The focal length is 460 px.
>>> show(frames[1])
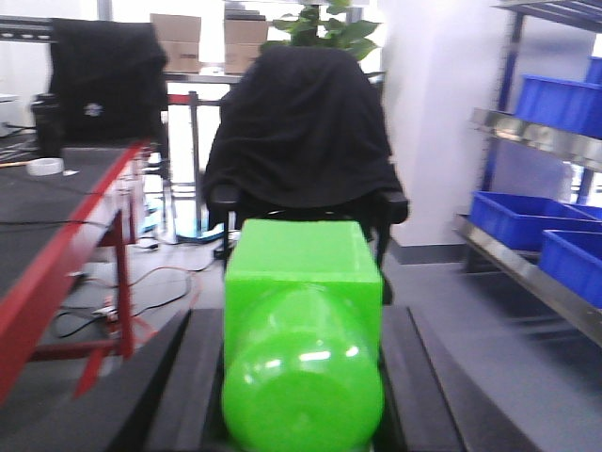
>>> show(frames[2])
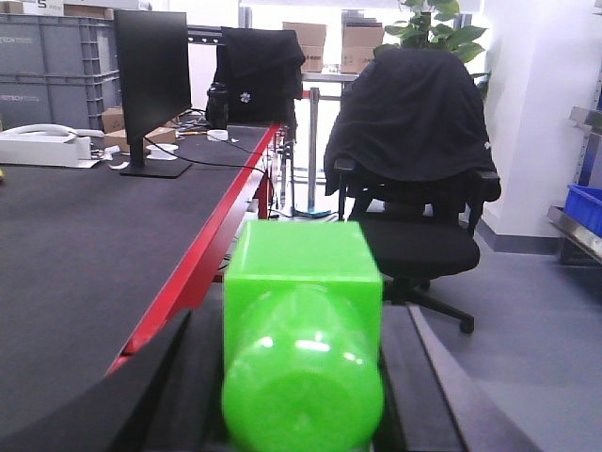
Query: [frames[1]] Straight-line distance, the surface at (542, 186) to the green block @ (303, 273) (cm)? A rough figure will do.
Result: 264 cm.
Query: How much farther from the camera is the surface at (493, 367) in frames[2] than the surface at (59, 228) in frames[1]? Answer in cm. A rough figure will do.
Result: 76 cm.
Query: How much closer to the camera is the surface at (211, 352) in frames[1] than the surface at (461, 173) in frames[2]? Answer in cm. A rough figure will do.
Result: 179 cm.
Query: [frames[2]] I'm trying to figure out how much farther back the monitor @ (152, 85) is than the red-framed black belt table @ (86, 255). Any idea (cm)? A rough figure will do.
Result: 40 cm.
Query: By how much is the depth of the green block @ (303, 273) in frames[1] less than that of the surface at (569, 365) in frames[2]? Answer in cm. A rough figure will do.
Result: 168 cm.
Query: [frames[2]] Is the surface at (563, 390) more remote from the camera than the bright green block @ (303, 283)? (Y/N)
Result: Y.
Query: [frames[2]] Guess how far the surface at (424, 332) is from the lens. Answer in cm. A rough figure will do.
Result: 10 cm.
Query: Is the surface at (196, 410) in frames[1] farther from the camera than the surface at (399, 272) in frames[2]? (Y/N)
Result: N.
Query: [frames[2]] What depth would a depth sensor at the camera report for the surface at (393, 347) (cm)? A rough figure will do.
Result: 9 cm.
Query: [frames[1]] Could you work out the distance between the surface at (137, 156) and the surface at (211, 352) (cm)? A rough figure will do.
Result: 161 cm.
